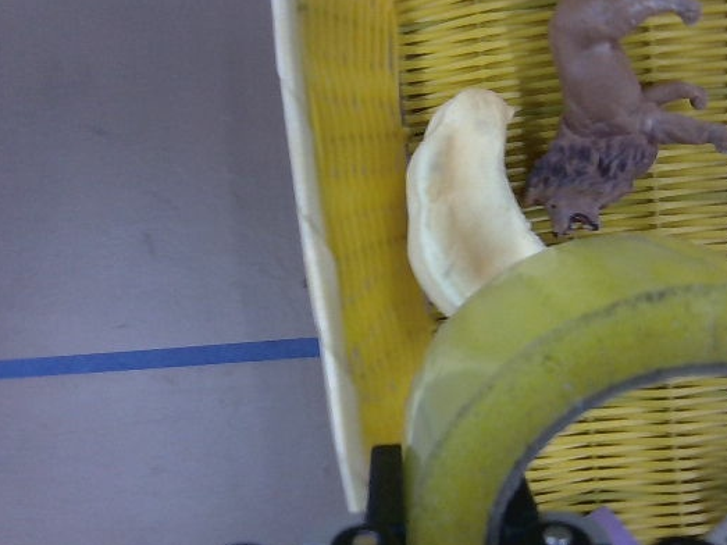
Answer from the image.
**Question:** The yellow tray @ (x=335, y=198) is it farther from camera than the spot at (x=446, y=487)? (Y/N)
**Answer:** Y.

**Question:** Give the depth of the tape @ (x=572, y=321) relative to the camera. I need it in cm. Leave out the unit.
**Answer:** 11.2

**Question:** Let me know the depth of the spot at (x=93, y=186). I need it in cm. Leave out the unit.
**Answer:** 31.8

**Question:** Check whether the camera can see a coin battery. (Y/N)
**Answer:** N.

